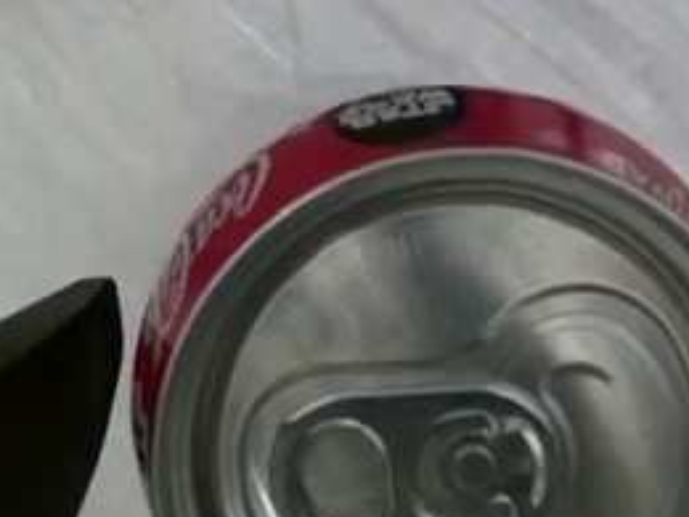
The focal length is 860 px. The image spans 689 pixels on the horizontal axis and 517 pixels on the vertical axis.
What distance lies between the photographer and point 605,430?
0.292ft

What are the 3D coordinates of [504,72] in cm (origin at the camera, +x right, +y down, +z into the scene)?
(3.6, -4.2, 19.0)

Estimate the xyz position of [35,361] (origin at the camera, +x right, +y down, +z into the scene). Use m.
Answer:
(-0.030, 0.010, 0.085)

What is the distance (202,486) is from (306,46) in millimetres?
122

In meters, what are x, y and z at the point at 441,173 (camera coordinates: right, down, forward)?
(0.010, -0.008, 0.085)

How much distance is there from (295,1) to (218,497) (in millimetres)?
127

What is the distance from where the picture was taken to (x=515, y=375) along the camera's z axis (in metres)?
0.09

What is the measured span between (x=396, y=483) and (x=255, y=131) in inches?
4.65

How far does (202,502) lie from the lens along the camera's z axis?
0.299ft

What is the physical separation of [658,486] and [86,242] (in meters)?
0.14

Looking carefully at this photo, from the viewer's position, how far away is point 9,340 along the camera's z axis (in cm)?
8.7

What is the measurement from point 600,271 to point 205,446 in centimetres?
4.4

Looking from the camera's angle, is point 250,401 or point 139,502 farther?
point 139,502

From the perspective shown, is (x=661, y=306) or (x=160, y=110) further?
(x=160, y=110)

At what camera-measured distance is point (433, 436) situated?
88 mm

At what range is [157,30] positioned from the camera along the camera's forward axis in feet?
0.62

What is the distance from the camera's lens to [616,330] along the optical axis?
0.288 ft

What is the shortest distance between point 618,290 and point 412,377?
0.02 meters

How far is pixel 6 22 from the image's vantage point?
190 mm

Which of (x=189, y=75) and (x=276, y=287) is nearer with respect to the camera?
(x=276, y=287)

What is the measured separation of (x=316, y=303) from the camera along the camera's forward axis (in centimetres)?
8.8
